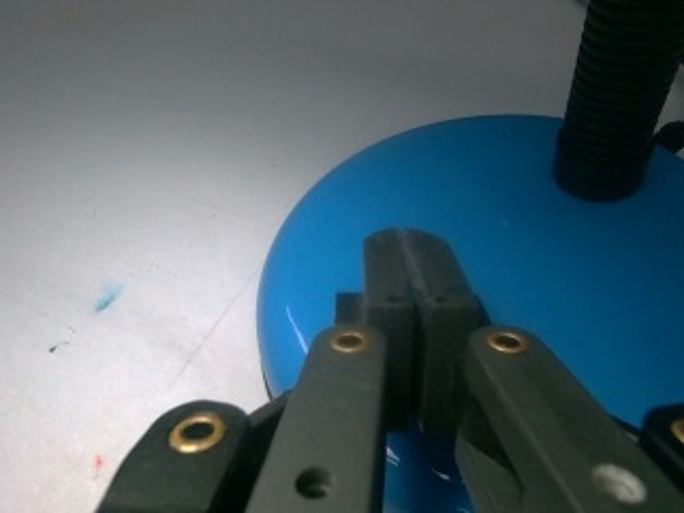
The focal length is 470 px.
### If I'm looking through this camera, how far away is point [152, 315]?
16.3 cm.

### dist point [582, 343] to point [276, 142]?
16.3 cm.

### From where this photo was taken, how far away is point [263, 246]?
17.5 cm.

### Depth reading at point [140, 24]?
35.0 cm.

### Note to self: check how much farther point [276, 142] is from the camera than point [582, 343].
11.8 cm.

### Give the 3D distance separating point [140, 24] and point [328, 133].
22.6 cm.

